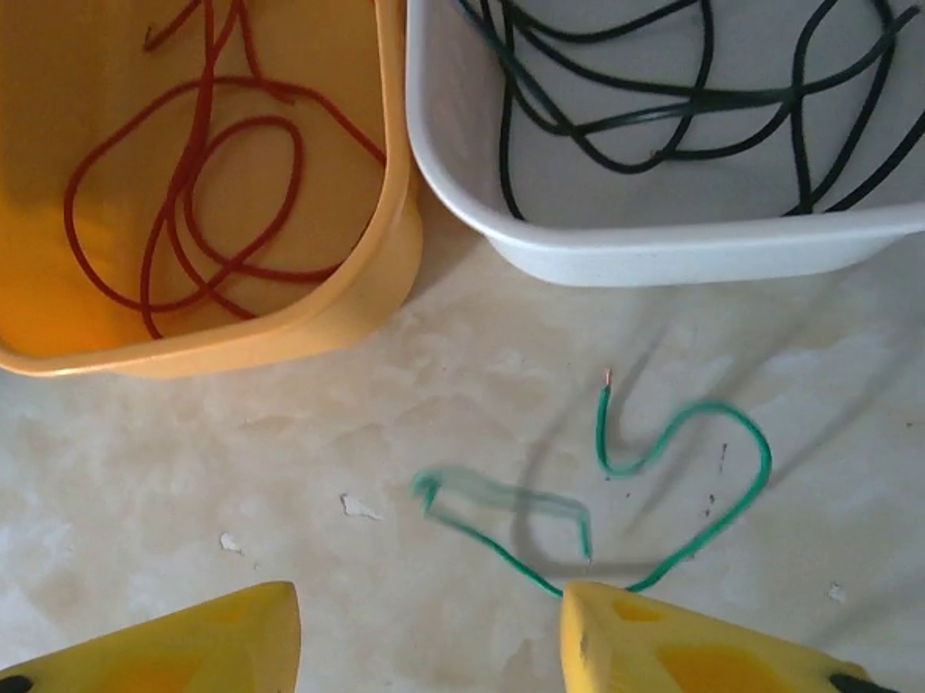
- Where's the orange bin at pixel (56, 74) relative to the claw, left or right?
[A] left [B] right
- [A]
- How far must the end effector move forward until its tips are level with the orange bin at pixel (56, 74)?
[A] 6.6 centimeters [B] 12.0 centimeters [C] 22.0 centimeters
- [C]
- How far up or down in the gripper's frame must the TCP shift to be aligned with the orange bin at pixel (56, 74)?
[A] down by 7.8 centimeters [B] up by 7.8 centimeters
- [B]
